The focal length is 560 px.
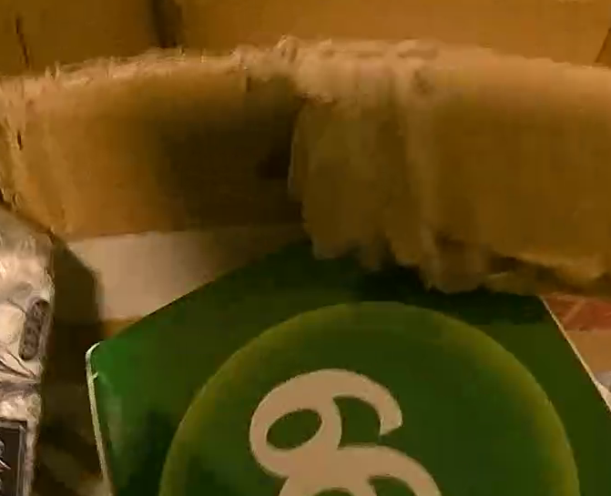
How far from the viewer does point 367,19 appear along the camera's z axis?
0.964 feet

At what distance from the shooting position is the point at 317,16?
296mm

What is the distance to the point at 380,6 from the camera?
0.29 meters

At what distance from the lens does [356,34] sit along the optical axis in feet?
0.99

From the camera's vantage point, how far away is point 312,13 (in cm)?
29.5
